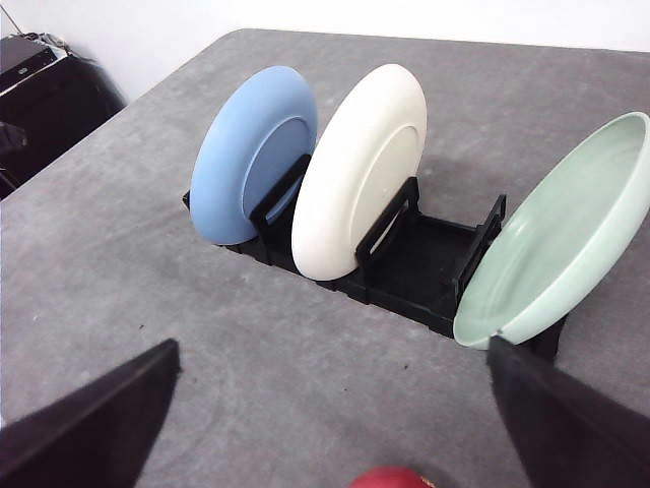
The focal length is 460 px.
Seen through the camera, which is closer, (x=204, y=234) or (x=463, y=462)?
(x=463, y=462)

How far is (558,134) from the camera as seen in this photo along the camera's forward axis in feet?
1.70

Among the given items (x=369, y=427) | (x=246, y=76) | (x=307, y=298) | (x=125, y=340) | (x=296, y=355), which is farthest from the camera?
(x=246, y=76)

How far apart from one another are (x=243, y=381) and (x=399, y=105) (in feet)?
0.92

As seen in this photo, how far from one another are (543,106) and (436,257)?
0.847 ft

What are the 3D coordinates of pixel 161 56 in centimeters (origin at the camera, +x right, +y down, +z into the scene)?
(-45.6, -49.4, 122.5)

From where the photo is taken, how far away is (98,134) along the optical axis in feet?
2.80

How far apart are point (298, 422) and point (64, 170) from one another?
0.66 m

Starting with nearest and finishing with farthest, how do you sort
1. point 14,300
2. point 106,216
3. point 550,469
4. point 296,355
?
point 550,469
point 296,355
point 14,300
point 106,216

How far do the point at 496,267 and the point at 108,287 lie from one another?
0.45 m

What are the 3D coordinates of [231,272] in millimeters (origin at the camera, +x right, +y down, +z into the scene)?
(-117, 34, 522)

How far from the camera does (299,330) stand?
1.456 feet

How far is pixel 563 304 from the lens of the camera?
24.4 cm

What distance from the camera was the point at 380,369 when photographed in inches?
15.55

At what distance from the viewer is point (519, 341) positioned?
26.7 centimetres

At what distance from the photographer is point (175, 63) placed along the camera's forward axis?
1215 millimetres

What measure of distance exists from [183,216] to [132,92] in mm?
1045

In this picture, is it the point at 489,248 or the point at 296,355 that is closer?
the point at 489,248

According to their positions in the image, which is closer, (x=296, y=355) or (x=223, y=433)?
(x=223, y=433)

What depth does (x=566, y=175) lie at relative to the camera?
1.144ft

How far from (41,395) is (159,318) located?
0.464 feet

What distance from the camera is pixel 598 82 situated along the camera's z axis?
55.2cm

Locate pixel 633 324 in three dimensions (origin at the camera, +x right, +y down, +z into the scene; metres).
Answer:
(0.233, 0.064, 0.359)
